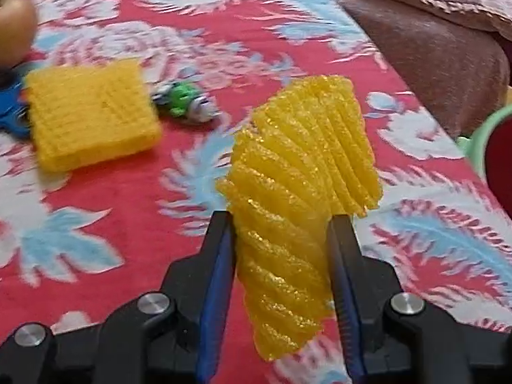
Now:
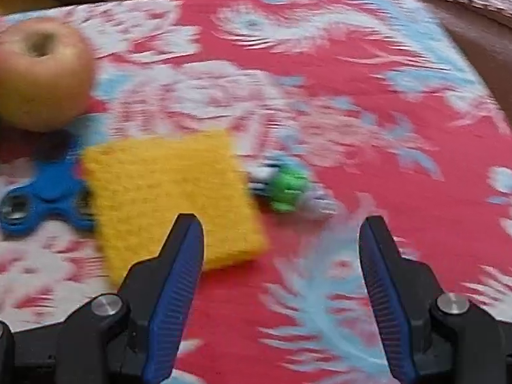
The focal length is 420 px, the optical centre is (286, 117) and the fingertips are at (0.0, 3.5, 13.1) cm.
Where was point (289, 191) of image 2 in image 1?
[183, 99]
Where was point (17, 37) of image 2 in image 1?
out of view
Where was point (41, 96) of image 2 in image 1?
out of view
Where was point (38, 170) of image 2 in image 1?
out of view
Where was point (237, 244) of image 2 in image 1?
[138, 132]
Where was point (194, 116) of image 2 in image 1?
[113, 58]
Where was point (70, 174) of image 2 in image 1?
[14, 98]
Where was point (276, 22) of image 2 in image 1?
out of view
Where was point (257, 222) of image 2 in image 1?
[155, 118]
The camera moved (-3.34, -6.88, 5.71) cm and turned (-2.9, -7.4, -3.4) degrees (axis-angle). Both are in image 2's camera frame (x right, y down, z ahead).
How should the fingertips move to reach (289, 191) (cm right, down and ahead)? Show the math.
Same point in image 1: (183, 99)
Lens distortion: small
With the camera's turn undone = (183, 99) rotated by (2.9, 7.4, 3.4) degrees = (241, 74)
Disparity in y = 74 − 191 = -117 px
Pixels from centre = 74 − 117 = -43 px
Depth = (focal length × move down − pixels from centre × move ahead) / disparity = (420 × (-6.88) − (-43) × 5.71) / (-117) = (-2889.6 − (-245.53)) / (-117) = -2644.07 / (-117) = 22.6 cm
Right of the camera = (x − centre x) × depth / focal length = (289 − 286) × 22.6 / 420 = 0.2 cm
Down from the camera = (y − centre y) × depth / focal length = (191 − 117) × 22.6 / 420 = 4.0 cm
From the fingertips = (right, down, depth) − fingertips = (0.2, 4.0, 22.6) − (0.0, 3.5, 13.1) = (0.2, 0.5, 9.5) cm
Is that point where the fingertips would close? no
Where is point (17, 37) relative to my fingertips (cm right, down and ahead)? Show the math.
Same point in image 1: out of view, so can't triangulate
Depth by eye ≈ 20.0 cm
Right of the camera ≈ -15.3 cm
Down from the camera ≈ -4.6 cm
From the fingertips = (right, down, depth) − fingertips = (-15.3, -4.6, 20.0) − (0.0, 3.5, 13.1) = (-15.3, -8.1, 6.9) cm
Is that point where the fingertips would close? no
